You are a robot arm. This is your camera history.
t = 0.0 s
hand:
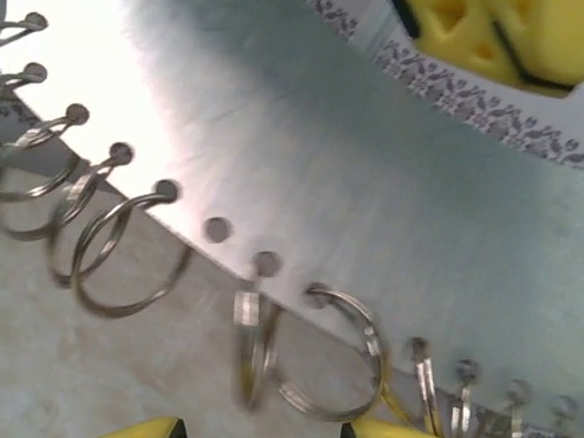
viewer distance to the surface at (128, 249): 61.4 cm
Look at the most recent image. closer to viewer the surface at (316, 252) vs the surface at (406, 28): The surface at (316, 252)
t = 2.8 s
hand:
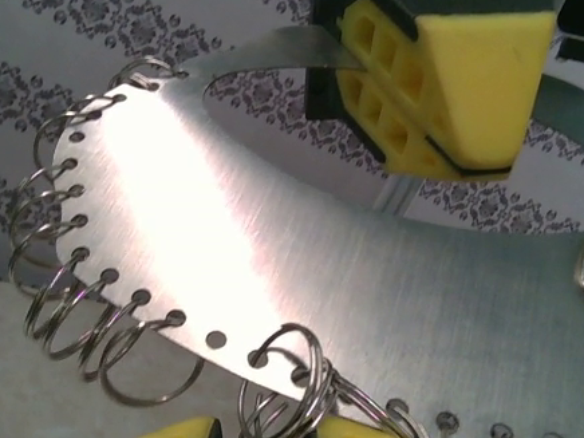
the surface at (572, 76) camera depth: 71.5 cm
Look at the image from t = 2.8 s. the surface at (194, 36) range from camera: 66.4 cm
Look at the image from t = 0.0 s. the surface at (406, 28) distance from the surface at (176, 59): 7.8 cm
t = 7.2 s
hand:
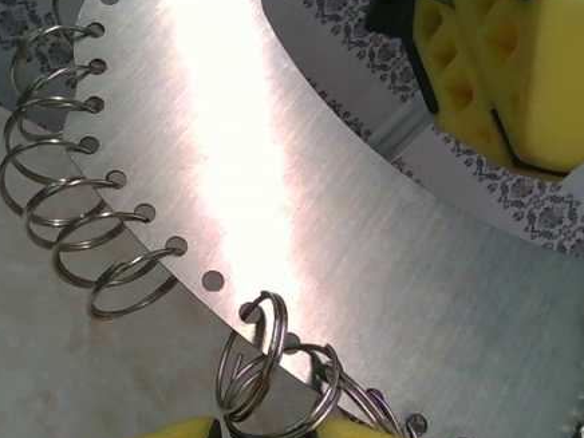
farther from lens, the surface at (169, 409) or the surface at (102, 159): The surface at (169, 409)
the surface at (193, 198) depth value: 10.5 cm
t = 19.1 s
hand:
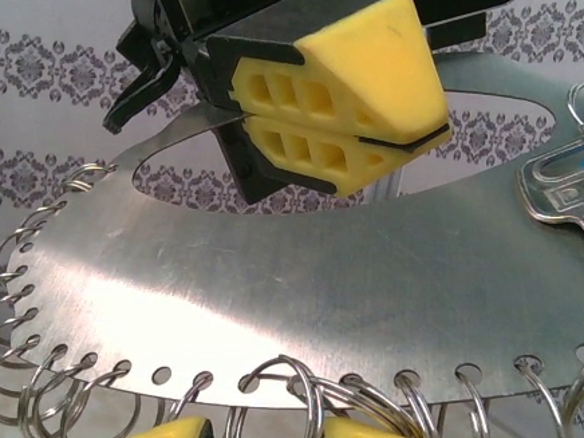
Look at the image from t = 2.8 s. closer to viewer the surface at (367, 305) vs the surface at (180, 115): The surface at (367, 305)
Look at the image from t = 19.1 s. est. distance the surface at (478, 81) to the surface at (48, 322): 13.6 cm
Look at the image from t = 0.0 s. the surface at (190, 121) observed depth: 8.5 cm
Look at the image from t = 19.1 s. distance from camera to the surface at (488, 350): 8.7 cm
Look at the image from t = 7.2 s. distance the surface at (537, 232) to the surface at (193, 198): 67.5 cm
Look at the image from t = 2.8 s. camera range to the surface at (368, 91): 16.4 cm
